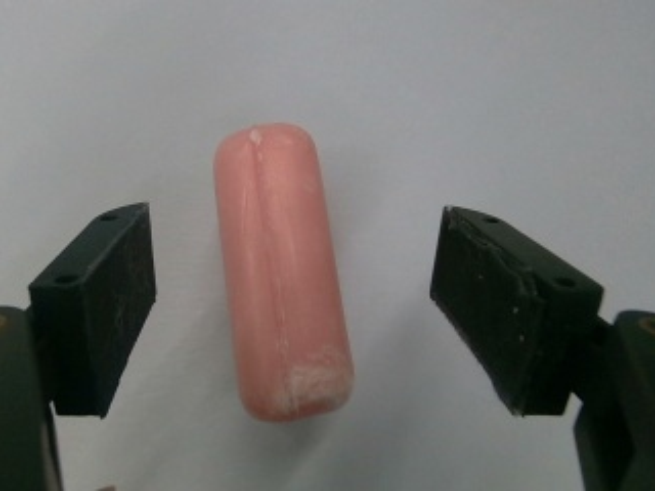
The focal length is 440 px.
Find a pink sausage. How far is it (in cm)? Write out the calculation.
Pixel: (279, 277)
Edge pixels: (264, 126), (301, 418)
Span in the image = √((301 − 264)² + (418 − 126)²) = 294 px
Real span ≈ 7.7 cm
Distance = focal length × real span ÷ span in the image = 440 × 7.7 ÷ 294 = 11.5 cm
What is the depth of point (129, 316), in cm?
9.4
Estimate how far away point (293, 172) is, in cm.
11.8
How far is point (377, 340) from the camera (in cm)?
16.2
